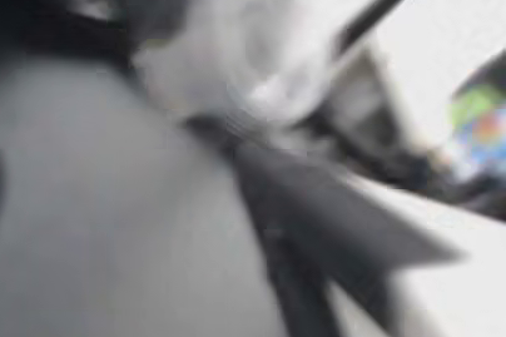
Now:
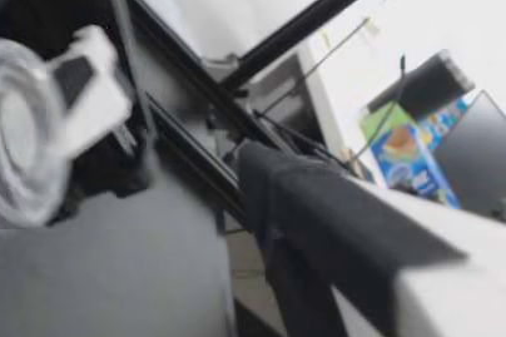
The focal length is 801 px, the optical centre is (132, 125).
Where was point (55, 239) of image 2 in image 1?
[168, 225]
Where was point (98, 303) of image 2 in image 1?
[214, 282]
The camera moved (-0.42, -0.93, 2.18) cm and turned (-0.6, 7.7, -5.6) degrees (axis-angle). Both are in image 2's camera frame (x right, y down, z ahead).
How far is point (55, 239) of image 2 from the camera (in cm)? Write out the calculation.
In image 1: (168, 225)
Lens distortion: small
With the camera's turn undone = (168, 225) rotated by (0.6, -7.7, 5.6) degrees = (51, 215)
Shift in y = 215 − 239 = -24 px
Pixels from centre = 215 − 125 = 90 px
Depth = (focal length × move down − pixels from centre × move ahead) ÷ shift = (801 × (-0.93) − 90 × 2.18) ÷ (-24) = (-744.93 − 196.2) ÷ (-24) = -941.13 ÷ (-24) = 39.2 cm
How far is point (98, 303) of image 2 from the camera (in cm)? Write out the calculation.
In image 1: (214, 282)
Lens distortion: small
With the camera's turn undone = (214, 282) rotated by (0.6, -7.7, 5.6) degrees = (91, 275)
Shift in y = 275 − 303 = -28 px
Pixels from centre = 275 − 125 = 150 px
Depth = (focal length × move down − pixels from centre × move ahead) ÷ shift = (801 × (-0.93) − 150 × 2.18) ÷ (-28) = (-744.93 − 327) ÷ (-28) = -1071.93 ÷ (-28) = 38.3 cm
